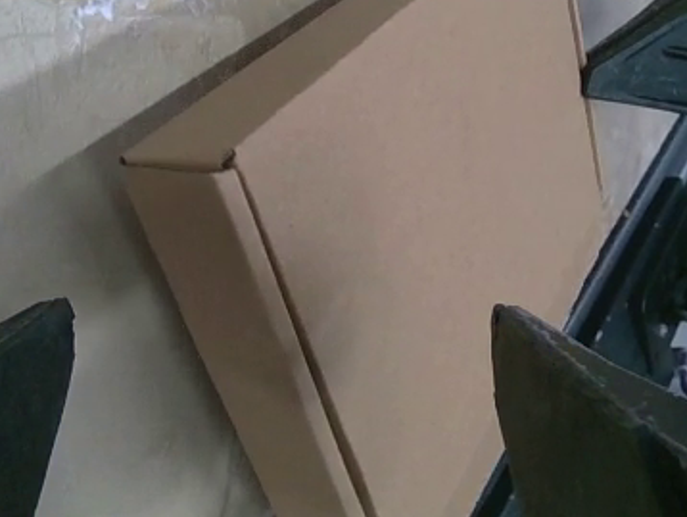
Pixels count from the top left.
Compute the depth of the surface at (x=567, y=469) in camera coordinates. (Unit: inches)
Its depth is about 4.2 in.
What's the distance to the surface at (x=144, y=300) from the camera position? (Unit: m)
0.195 m.
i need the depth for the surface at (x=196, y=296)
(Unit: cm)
Its depth is about 17.1 cm.
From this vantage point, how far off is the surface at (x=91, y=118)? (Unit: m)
0.175 m from the camera.
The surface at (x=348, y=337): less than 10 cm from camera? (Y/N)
N.
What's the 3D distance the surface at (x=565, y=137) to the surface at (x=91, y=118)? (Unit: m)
I'd say 0.185 m.
